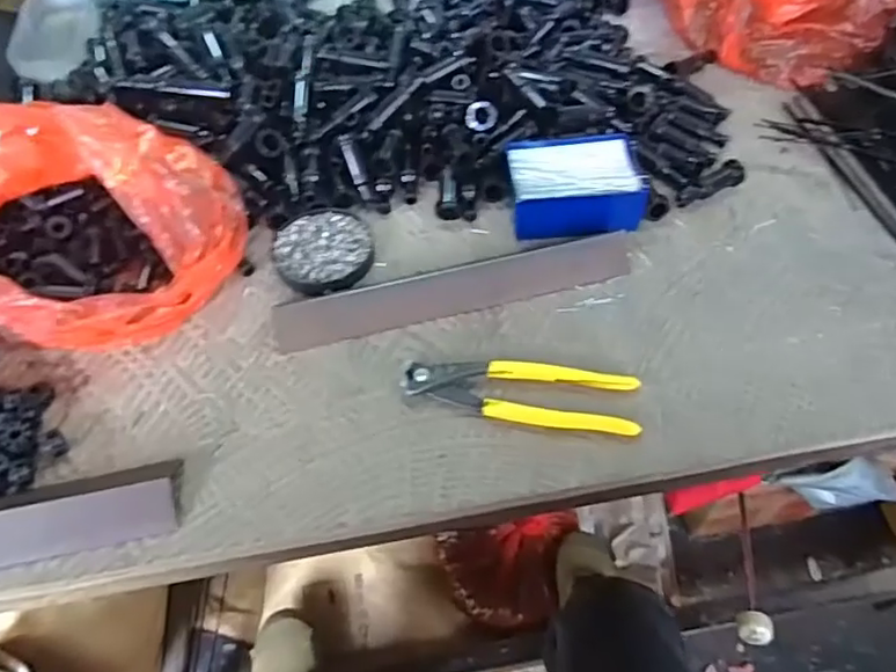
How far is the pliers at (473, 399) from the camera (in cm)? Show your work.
Edges: (402, 389), (639, 423)
Actual size across the line of sight ≈ 16.7 cm
Apparent size = √((639 − 402)² + (423 − 389)²) = 239 px
Focal length ≈ 690 px
Depth = focal length × actual size ÷ apparent size = 690 × 16.7 ÷ 239 = 48.2 cm
